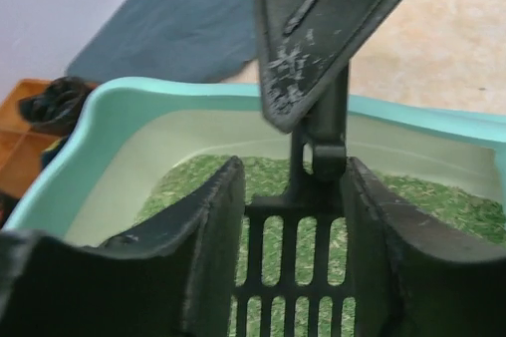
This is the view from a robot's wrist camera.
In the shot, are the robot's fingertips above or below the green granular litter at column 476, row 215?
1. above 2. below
1

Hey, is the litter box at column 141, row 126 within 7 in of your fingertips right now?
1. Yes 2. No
2

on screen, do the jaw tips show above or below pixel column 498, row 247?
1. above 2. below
1

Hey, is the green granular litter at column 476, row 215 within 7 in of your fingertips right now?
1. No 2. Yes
1

